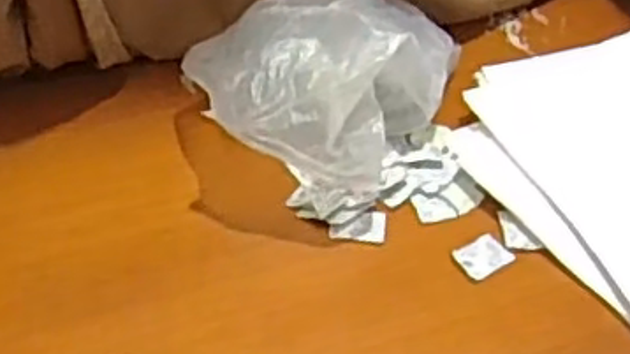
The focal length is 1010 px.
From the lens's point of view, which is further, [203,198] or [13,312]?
[203,198]

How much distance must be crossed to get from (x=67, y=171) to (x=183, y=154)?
97mm

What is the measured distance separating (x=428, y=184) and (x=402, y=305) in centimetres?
11.5

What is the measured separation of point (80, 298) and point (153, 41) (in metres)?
0.244

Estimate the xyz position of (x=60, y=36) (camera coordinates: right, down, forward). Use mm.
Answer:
(-209, -115, 810)

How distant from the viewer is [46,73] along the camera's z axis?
87.7 cm

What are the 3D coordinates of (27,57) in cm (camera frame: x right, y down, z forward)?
(-24.2, -10.0, 82.5)

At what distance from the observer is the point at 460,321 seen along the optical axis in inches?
28.54

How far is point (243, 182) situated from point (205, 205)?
0.138ft

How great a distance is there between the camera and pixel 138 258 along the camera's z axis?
0.747 meters

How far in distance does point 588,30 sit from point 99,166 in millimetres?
470

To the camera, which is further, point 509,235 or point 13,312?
point 509,235

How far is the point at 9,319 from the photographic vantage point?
0.705 meters

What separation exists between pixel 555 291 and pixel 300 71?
0.241 metres

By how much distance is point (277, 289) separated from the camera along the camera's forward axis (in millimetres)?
736

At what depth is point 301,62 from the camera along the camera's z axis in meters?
0.744

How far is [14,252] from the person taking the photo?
2.458 feet

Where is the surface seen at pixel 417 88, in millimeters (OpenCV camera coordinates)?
(79, -69, 789)

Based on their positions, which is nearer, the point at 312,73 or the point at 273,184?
the point at 312,73

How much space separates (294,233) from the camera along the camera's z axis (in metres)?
0.783

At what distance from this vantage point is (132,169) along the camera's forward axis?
811 mm
